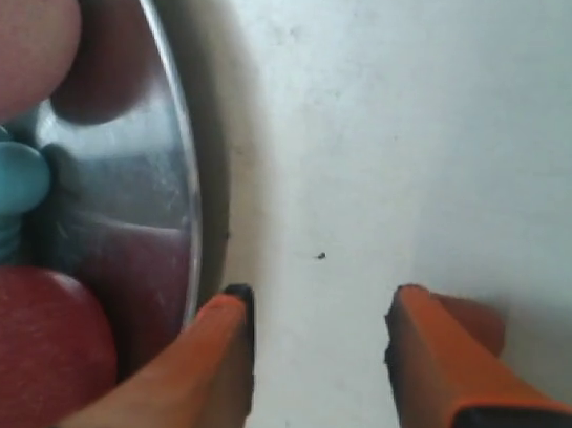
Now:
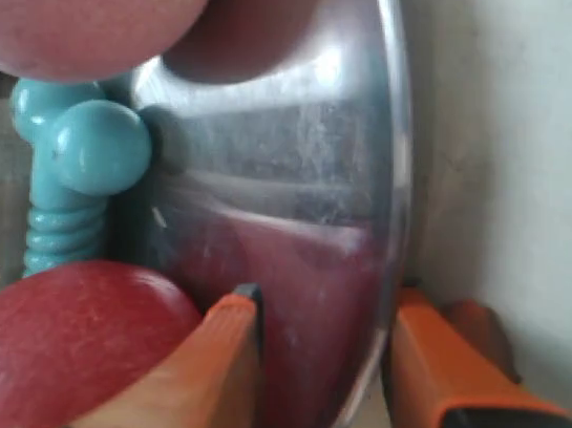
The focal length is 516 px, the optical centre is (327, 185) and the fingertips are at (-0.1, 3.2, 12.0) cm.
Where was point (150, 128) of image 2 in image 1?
[49, 161]
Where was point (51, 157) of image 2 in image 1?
out of view
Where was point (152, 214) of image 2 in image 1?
[57, 229]
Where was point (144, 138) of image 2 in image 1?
[43, 169]
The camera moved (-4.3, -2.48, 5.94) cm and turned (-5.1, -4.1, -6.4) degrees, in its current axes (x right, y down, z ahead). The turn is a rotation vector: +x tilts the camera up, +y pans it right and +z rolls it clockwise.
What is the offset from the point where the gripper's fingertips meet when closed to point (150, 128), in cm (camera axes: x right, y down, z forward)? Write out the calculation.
Match in image 1: (49, 161)
Lens distortion: small
With the camera's turn undone = (49, 161) rotated by (5.1, 4.1, 6.4) degrees = (99, 88)
Parallax in x = 99 - 150 = -51 px
Pixels from centre = 99 - 327 = -228 px
Depth = (focal length * move right - pixels from centre * move ahead) / parallax = (516 * (-4.3) - (-228) * 5.94) / (-51) = (-2218.8 - (-1354.32)) / (-51) = -864.48 / (-51) = 17.0 cm
Right of the camera = (x - centre x) * depth / focal length = (150 - 327) * 17.0 / 516 = -5.8 cm
Down from the camera = (y - centre y) * depth / focal length = (128 - 185) * 17.0 / 516 = -1.9 cm
Offset = (right, down, depth) - fingertips = (-5.8, -1.9, 17.0) - (-0.1, 3.2, 12.0) = (-5.7, -5.1, 5.0) cm
Between the fingers? no
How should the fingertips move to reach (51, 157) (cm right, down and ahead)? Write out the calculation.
Match in image 1: out of view, so can't triangulate
Depth by eye: about 16.6 cm
Right of the camera = (x - centre x) * depth / focal length = (51 - 327) * 16.6 / 516 = -8.9 cm
Down from the camera = (y - centre y) * depth / focal length = (157 - 185) * 16.6 / 516 = -0.9 cm
Offset = (right, down, depth) - fingertips = (-8.9, -0.9, 16.6) - (-0.1, 3.2, 12.0) = (-8.8, -4.1, 4.6) cm
Between the fingers? no
